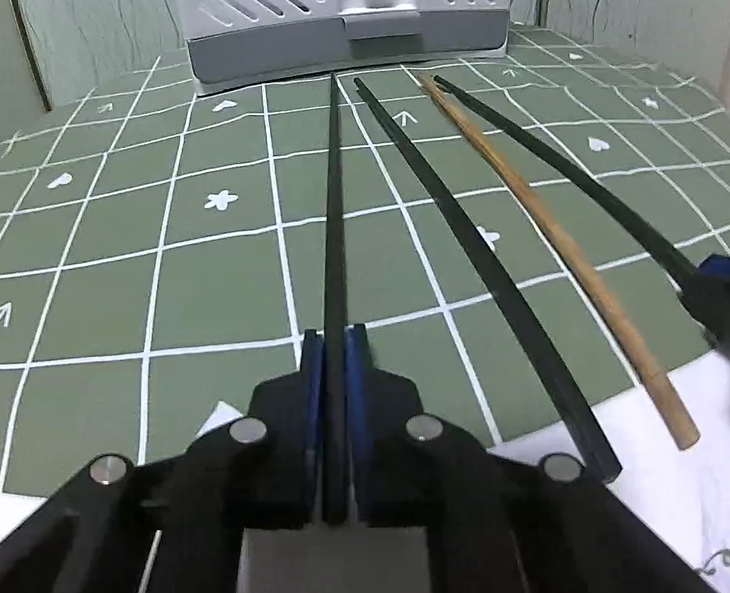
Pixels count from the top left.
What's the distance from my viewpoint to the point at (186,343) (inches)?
About 5.2 in
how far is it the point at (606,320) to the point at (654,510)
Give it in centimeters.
About 6.6 cm
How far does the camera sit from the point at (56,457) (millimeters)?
About 102 mm
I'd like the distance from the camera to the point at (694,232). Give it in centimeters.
About 16.2 cm
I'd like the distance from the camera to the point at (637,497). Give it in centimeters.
About 9.5 cm
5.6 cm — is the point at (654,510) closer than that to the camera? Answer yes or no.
No
